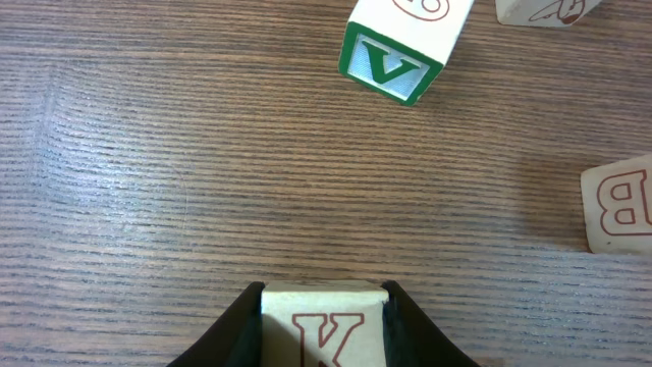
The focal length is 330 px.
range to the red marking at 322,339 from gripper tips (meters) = 0.018
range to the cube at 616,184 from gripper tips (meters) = 0.099
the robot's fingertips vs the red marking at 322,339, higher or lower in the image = higher
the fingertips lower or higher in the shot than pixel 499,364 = higher
